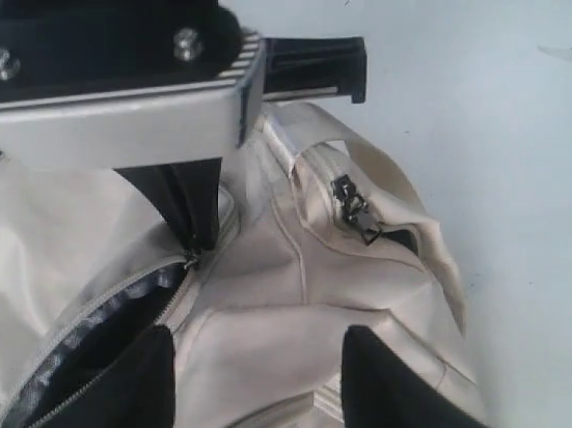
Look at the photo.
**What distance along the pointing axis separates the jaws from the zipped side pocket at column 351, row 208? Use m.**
0.104 m

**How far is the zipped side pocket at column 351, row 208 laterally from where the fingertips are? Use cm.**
right by 4.1 cm

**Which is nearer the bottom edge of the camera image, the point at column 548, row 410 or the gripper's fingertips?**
the point at column 548, row 410

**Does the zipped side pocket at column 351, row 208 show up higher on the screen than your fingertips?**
yes

